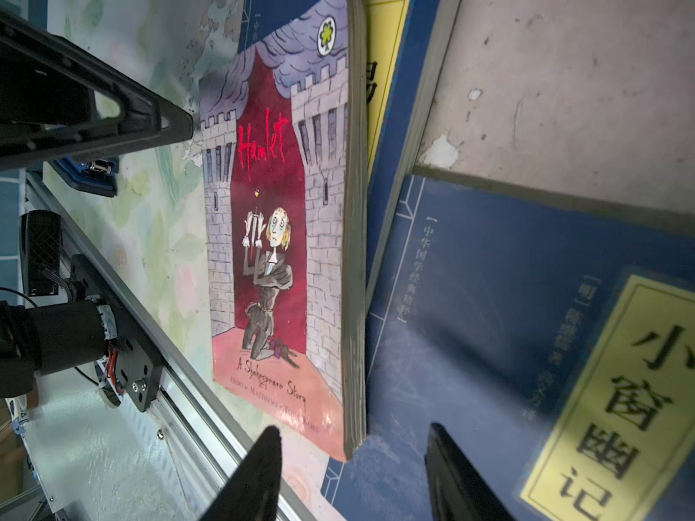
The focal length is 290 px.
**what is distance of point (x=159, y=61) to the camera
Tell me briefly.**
Around 9.7 inches.

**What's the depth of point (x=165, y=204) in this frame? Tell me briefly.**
About 10.1 inches.

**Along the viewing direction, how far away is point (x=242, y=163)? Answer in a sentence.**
That's 7.0 inches.

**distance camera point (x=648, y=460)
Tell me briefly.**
Depth: 3.7 inches.

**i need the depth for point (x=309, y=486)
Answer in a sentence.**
It's 7.7 inches away.

